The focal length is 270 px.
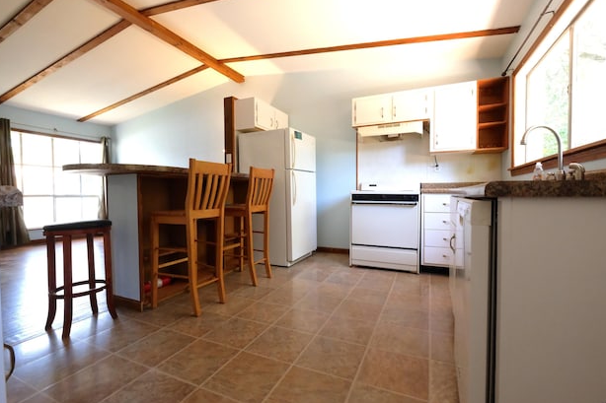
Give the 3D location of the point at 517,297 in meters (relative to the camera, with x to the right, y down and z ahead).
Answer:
(0.52, 0.23, 0.67)

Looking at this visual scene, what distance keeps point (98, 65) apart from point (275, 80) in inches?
106

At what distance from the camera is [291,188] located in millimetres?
3115

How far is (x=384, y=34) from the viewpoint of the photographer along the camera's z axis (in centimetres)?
300

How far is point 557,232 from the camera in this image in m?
0.62

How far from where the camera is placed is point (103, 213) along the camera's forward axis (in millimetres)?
6303

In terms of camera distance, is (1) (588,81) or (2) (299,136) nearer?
(1) (588,81)

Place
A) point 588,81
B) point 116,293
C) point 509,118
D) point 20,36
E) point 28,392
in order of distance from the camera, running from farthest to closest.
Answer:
point 20,36
point 509,118
point 116,293
point 588,81
point 28,392

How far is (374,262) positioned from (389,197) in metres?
0.75

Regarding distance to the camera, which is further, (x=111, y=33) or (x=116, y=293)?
(x=111, y=33)

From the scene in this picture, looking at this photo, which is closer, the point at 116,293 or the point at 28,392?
the point at 28,392

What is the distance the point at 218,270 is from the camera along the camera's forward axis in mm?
2126

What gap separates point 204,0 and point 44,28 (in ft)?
7.04

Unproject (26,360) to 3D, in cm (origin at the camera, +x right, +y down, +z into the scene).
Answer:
(-143, 82, 140)

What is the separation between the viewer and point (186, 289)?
7.90ft

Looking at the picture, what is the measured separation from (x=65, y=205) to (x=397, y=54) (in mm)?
7047

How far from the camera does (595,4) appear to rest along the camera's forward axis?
62.5 inches

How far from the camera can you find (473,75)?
321cm

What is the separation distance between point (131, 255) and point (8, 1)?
3116mm

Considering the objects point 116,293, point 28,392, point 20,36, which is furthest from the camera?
point 20,36

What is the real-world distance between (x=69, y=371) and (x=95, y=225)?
0.84 m

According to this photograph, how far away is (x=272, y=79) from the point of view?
4294 millimetres

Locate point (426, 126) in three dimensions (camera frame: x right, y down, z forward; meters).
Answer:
(1.47, -0.89, 3.25)
